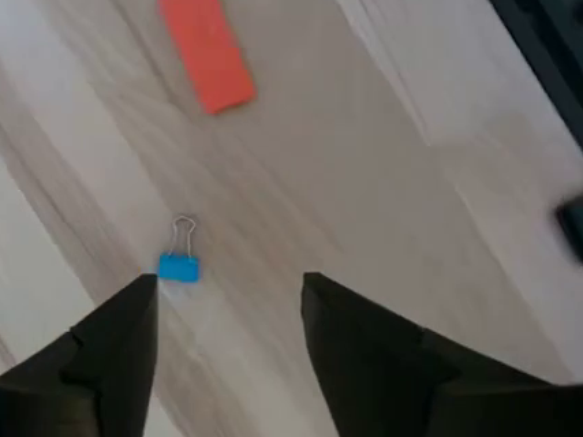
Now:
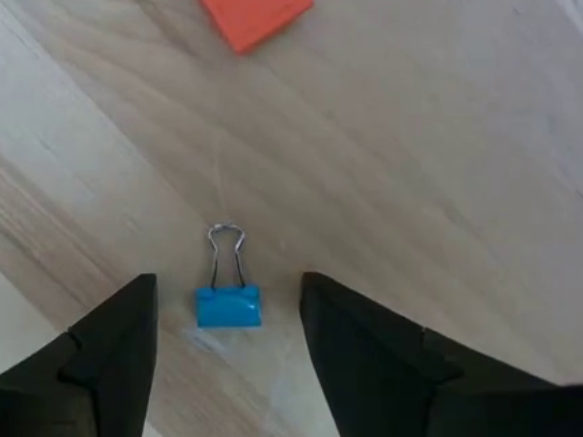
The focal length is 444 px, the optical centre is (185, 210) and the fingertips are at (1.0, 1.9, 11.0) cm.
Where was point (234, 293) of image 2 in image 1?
[183, 259]
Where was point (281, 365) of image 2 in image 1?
[208, 314]
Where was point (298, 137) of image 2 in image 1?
[237, 171]
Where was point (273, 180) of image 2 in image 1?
[218, 195]
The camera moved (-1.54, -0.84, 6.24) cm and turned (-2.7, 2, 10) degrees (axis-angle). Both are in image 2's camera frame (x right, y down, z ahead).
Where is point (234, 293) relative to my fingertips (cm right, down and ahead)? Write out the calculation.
In image 1: (183, 259)
Lens distortion: small
Corrected for the turn = (183, 259) rotated by (2.7, -2, -10) degrees = (174, 239)
Disparity in x = 174 - 234 = -60 px
Pixels from centre = 174 - 185 = -11 px
Depth = (focal length * move right - pixels from centre * move ahead) / disparity = (444 * (-1.54) - (-11) * 6.24) / (-60) = (-683.76 - (-68.64)) / (-60) = -615.12 / (-60) = 10.3 cm
Right of the camera = (x - centre x) * depth / focal length = (234 - 185) * 10.3 / 444 = 1.1 cm
Down from the camera = (y - centre y) * depth / focal length = (293 - 210) * 10.3 / 444 = 1.9 cm
Offset = (right, down, depth) - fingertips = (1.1, 1.9, 10.3) - (1.0, 1.9, 11.0) = (0.1, 0.0, -0.7) cm
If I closed now, would that point be between the fingertips? yes
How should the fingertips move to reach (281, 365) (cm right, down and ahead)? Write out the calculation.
In image 1: (208, 314)
Lens distortion: small
Corrected for the turn = (208, 314) rotated by (2.7, -2, -10) degrees = (208, 288)
Disparity in y = 288 - 365 = -77 px
Pixels from centre = 288 - 210 = 78 px
Depth = (focal length * move down - pixels from centre * move ahead) / disparity = (444 * (-0.84) - 78 * 6.24) / (-77) = (-372.96 - 486.72) / (-77) = -859.68 / (-77) = 11.2 cm
Right of the camera = (x - centre x) * depth / focal length = (281 - 185) * 11.2 / 444 = 2.4 cm
Down from the camera = (y - centre y) * depth / focal length = (365 - 210) * 11.2 / 444 = 3.9 cm
Offset = (right, down, depth) - fingertips = (2.4, 3.9, 11.2) - (1.0, 1.9, 11.0) = (1.4, 2.0, 0.2) cm
If I closed now, would that point be between the fingertips? no
